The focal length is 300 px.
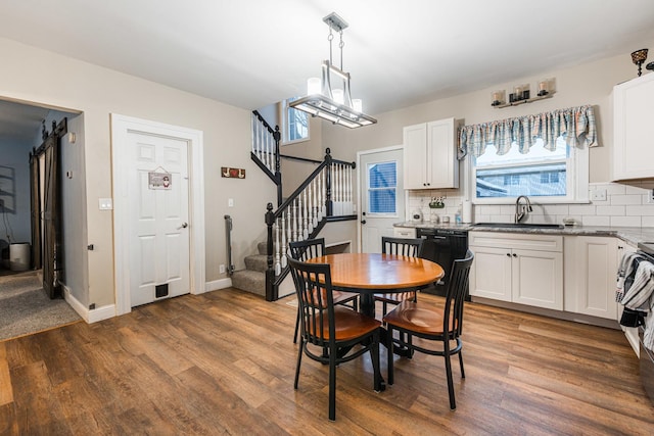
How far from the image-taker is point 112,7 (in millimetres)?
2244

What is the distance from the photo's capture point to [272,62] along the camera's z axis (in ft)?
10.2

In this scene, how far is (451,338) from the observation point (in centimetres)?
185

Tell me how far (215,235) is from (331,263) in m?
2.49

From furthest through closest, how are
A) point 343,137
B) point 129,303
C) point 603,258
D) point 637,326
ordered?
point 343,137
point 129,303
point 603,258
point 637,326

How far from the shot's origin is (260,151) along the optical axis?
4.82 m

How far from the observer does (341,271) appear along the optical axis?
2102 millimetres

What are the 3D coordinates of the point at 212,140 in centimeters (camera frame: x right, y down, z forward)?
(-160, -108, 416)

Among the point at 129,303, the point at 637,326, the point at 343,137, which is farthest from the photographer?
the point at 343,137

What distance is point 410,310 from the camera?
2123 mm

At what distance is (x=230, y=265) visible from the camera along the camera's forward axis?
4367 millimetres

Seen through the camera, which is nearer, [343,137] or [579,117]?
[579,117]

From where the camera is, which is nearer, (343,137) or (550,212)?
(550,212)

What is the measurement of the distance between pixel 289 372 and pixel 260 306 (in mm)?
1480

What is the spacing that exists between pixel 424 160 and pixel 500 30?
1.79 m

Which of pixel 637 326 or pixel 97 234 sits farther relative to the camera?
pixel 97 234

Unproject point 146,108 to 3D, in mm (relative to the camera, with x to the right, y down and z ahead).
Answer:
(-2122, -1287, 3516)

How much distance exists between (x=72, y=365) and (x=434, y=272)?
2.80 meters

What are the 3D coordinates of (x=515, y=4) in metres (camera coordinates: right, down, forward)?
(1.42, -1.61, 2.25)

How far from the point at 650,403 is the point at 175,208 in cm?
456

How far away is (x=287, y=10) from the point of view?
2.29 metres

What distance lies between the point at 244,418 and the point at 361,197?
396 cm

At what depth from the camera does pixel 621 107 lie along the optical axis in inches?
106
